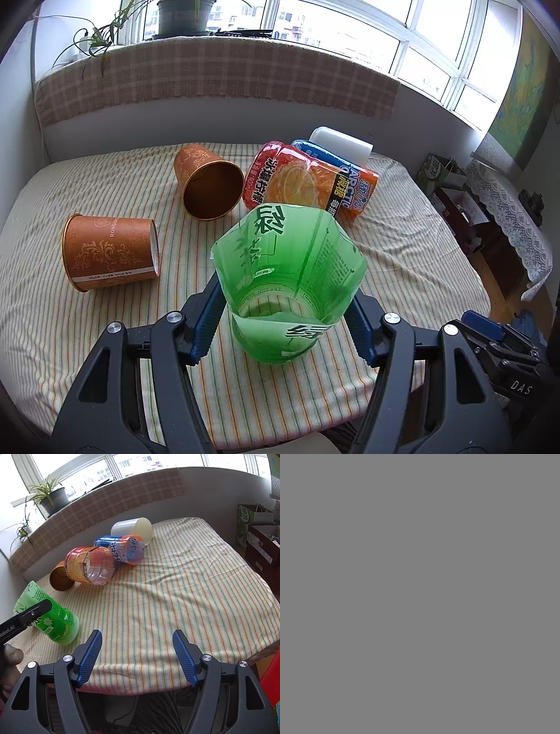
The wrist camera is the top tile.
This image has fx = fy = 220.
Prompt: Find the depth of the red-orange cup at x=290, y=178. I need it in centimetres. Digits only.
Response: 20.3

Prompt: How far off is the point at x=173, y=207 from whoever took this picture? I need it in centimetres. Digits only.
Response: 24.2

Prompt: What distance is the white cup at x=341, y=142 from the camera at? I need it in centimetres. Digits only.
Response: 30.1

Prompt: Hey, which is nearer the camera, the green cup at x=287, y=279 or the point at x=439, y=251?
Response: green cup at x=287, y=279

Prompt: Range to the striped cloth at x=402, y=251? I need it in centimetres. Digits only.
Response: 26.2

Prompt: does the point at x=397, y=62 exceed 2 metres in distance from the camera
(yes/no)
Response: no

